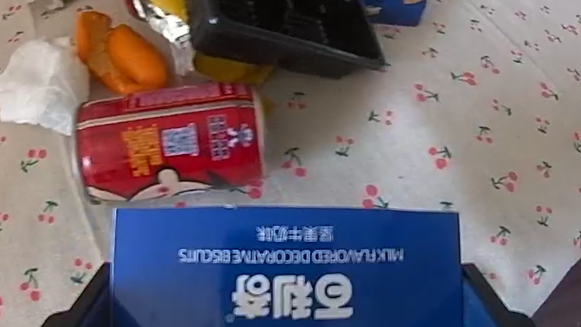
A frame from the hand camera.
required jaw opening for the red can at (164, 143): 5 centimetres.
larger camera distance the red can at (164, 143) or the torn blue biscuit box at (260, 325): The red can.
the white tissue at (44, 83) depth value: 20 centimetres.
